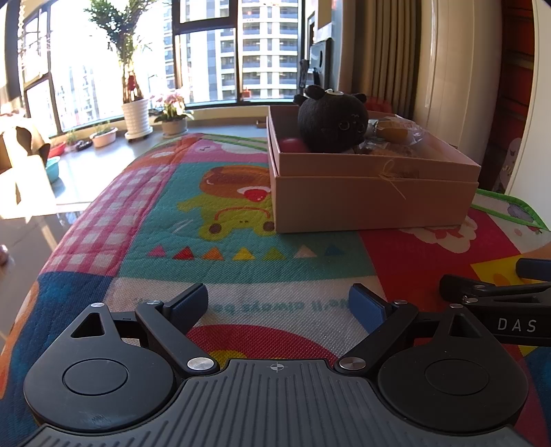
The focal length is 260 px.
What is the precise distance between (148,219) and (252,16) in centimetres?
271.2

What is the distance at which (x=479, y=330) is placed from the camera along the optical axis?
67mm

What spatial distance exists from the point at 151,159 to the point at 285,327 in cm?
32.0

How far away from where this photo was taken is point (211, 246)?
196 millimetres

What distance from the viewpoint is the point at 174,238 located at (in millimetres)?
201

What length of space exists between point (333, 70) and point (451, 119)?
608mm

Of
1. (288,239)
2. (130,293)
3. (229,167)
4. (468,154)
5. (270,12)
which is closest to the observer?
(130,293)

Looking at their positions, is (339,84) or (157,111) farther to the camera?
(157,111)

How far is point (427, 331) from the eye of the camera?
83 millimetres

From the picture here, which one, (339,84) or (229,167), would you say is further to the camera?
(339,84)

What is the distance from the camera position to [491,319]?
0.307 ft

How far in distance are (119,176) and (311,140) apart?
266 mm

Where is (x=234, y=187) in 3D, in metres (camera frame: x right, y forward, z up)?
(-0.047, 0.269, 0.042)

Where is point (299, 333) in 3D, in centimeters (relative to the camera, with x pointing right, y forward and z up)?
(1.1, 13.9, -6.0)

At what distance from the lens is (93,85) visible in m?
2.104

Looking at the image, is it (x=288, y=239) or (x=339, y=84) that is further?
(x=339, y=84)

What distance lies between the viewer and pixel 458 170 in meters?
0.185

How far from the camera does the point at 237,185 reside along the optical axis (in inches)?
10.81

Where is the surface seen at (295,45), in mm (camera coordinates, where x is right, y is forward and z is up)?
(167, 2144, 1837)

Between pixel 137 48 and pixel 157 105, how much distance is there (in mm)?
686

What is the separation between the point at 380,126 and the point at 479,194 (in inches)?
7.09

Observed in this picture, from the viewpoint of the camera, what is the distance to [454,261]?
184 mm

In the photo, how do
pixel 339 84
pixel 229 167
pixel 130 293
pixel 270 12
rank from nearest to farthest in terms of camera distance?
pixel 130 293 < pixel 229 167 < pixel 339 84 < pixel 270 12
